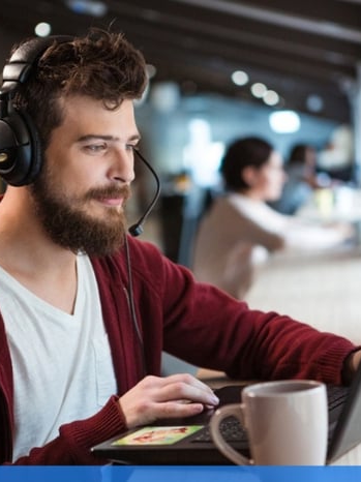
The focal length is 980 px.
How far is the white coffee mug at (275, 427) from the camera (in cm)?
95.1
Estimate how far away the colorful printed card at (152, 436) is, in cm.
124.0
